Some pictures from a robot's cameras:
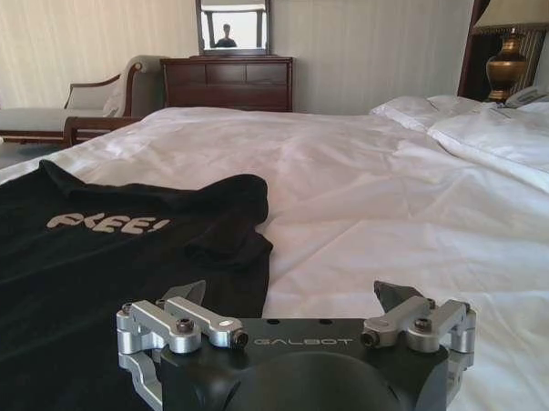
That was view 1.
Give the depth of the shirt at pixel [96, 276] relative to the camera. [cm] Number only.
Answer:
39
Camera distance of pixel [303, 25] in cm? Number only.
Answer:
334
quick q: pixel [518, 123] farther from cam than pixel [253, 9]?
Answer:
no
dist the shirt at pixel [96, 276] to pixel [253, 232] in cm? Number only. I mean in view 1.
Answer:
20
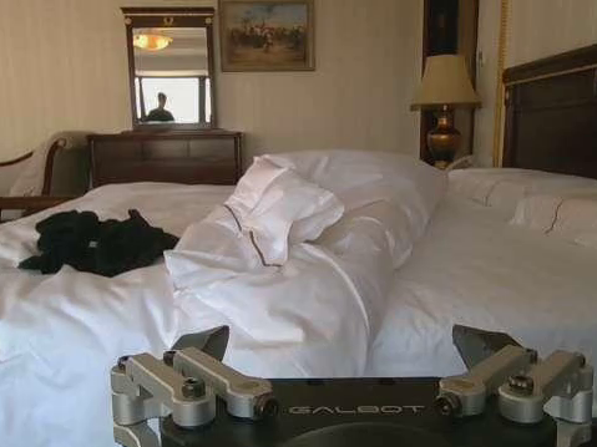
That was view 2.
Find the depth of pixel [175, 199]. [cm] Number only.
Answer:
189
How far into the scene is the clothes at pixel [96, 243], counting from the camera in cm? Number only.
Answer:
99
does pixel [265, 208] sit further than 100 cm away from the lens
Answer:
no
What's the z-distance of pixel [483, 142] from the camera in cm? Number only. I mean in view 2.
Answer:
304
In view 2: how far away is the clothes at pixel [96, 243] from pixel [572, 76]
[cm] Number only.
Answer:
199
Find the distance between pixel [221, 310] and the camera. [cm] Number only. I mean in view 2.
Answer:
71
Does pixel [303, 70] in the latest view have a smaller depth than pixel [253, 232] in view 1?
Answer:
no
